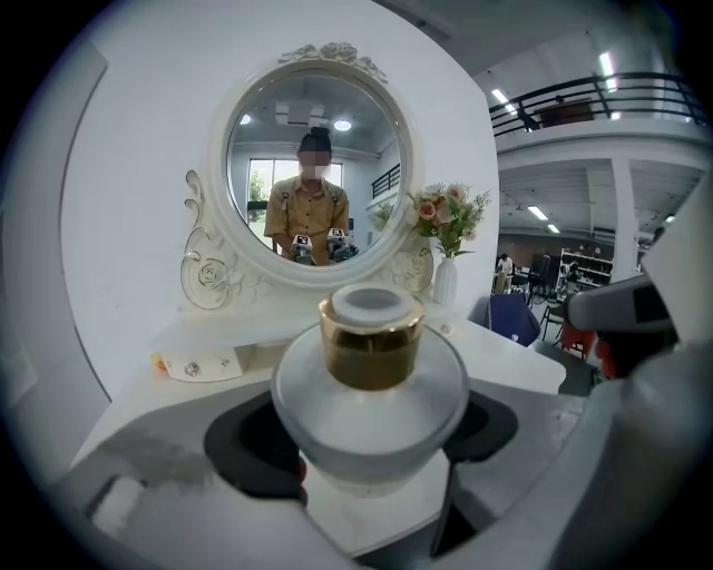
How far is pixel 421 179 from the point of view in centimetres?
40.4

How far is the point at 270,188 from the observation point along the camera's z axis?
312 millimetres

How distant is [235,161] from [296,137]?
0.149m

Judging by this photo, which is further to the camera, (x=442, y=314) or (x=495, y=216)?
(x=495, y=216)

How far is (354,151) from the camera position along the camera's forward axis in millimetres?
356

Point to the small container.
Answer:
[369,390]

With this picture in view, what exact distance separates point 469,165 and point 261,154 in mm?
715

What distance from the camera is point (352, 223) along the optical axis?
0.400m

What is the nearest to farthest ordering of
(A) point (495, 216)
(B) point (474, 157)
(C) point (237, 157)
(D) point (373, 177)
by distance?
1. (C) point (237, 157)
2. (D) point (373, 177)
3. (B) point (474, 157)
4. (A) point (495, 216)

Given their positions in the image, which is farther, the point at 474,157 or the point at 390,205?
the point at 474,157

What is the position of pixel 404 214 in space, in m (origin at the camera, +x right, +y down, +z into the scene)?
(0.111, -0.179, 0.391)

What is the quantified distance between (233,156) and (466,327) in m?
0.773

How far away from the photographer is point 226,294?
1.017 ft

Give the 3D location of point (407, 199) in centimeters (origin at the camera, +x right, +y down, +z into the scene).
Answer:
(11.7, -21.5, 38.3)

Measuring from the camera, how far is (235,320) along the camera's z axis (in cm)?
30.6

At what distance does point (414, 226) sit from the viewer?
0.404 metres

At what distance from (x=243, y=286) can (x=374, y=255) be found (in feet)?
1.024

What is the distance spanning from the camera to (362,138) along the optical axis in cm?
35.2
